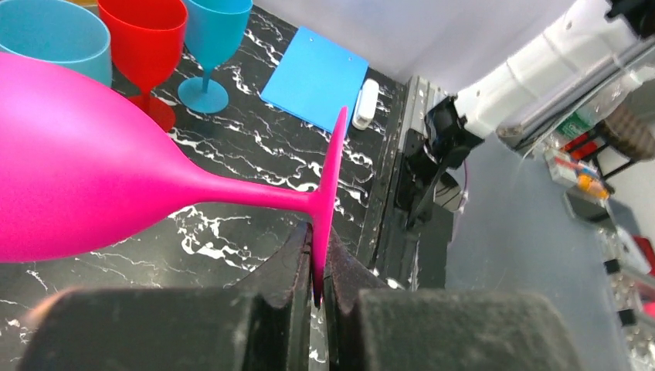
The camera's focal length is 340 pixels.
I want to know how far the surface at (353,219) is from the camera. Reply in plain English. 19.9 inches, roughly.
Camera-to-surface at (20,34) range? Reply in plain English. It's about 11.6 inches away.
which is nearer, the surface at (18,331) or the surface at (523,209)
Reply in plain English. Should be the surface at (18,331).
